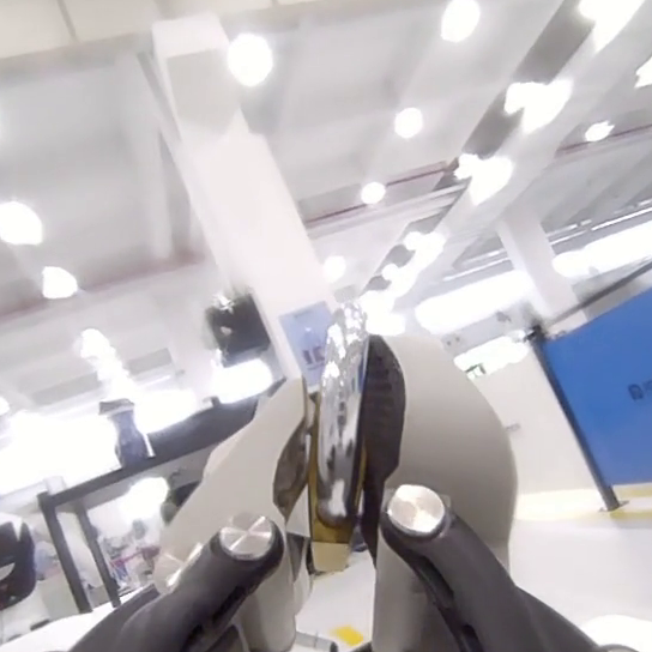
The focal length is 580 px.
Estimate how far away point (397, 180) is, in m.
5.897
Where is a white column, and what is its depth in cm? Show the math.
Pixel: (243, 206)
Endpoints: (167, 21), (289, 315)
Size in pixels = √((289 - 167)² + (315 - 21)²) = 318 px
True size ≈ 168.0 cm
Depth = focal length · true size / size in pixels = 580 · 168.0 / 318 = 306.4 cm
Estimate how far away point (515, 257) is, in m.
6.556
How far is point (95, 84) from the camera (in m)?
3.613
